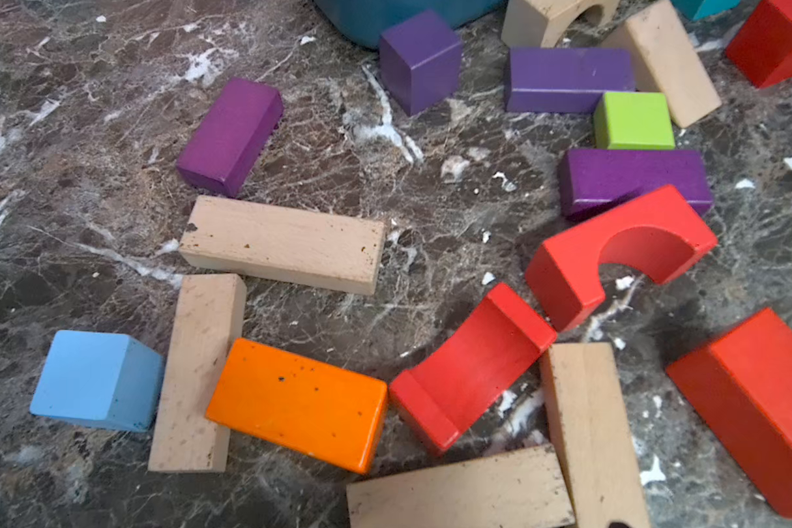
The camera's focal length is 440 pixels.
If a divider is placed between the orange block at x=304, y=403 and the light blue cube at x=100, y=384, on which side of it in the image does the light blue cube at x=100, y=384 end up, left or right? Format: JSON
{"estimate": "left"}
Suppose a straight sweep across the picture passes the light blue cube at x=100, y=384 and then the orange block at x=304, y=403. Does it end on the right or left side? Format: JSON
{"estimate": "right"}
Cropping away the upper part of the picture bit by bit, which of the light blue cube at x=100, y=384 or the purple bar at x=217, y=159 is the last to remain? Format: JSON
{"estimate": "the light blue cube"}
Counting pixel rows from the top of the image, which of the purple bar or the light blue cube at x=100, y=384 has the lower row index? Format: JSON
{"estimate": "the purple bar"}
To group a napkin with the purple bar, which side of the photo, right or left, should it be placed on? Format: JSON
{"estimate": "left"}
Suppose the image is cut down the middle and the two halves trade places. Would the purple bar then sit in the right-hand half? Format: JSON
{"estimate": "yes"}
